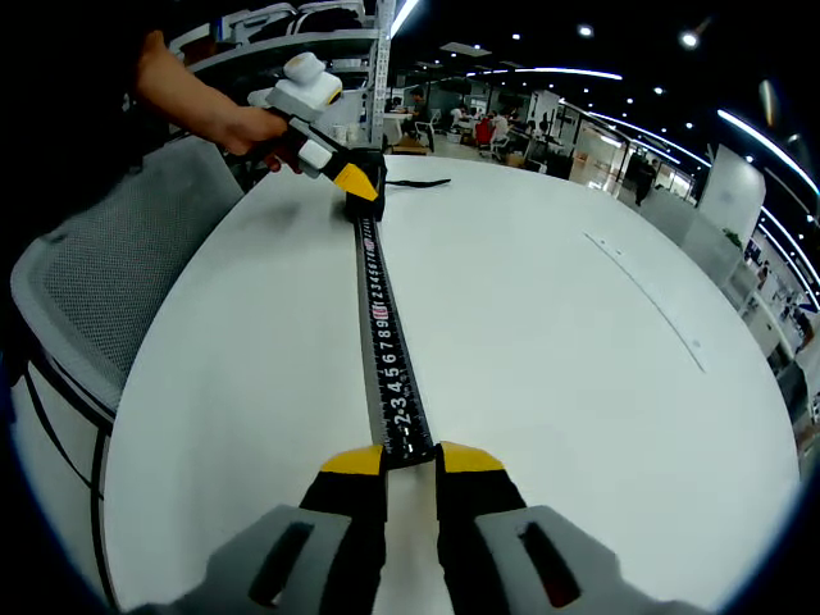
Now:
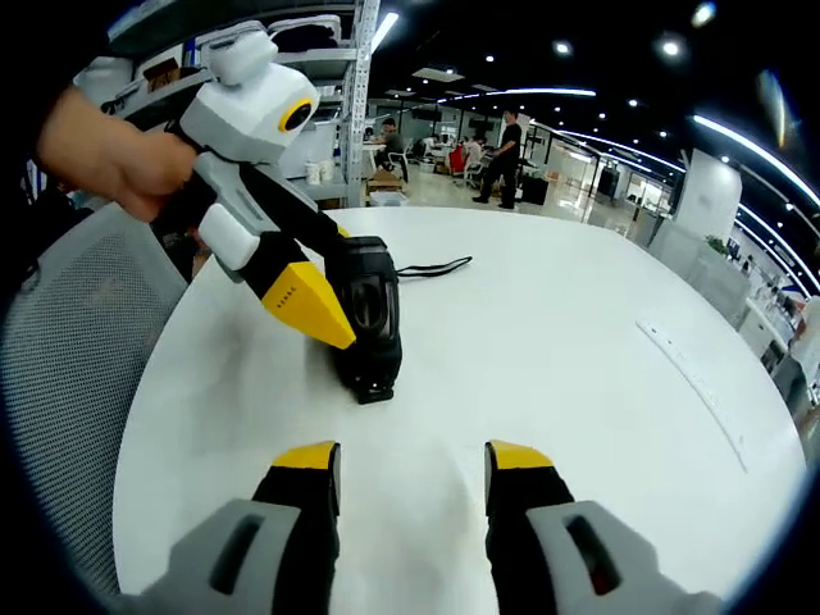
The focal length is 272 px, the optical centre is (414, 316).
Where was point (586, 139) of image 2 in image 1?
[615, 123]
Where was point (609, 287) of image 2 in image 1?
[573, 216]
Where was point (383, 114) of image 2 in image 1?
[412, 85]
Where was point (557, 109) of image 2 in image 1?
[586, 90]
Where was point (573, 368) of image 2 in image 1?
[507, 237]
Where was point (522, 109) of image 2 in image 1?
[551, 88]
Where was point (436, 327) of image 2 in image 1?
[412, 208]
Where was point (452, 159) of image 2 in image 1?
[479, 131]
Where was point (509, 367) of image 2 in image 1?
[455, 227]
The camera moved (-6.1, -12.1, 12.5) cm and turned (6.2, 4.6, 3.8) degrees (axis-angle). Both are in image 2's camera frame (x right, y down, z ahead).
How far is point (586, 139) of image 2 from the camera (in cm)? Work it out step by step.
In image 1: (615, 123)
Lens distortion: too large to triangulate
Depth ≈ 434.0 cm
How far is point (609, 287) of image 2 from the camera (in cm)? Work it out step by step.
In image 1: (573, 216)
Lens distortion: too large to triangulate
Depth ≈ 37.5 cm
